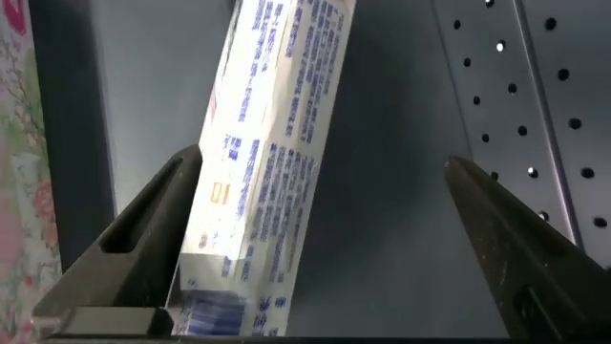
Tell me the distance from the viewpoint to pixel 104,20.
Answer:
roughly 16.0 cm
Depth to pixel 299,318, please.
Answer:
roughly 18.2 cm
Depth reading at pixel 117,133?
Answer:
roughly 15.6 cm
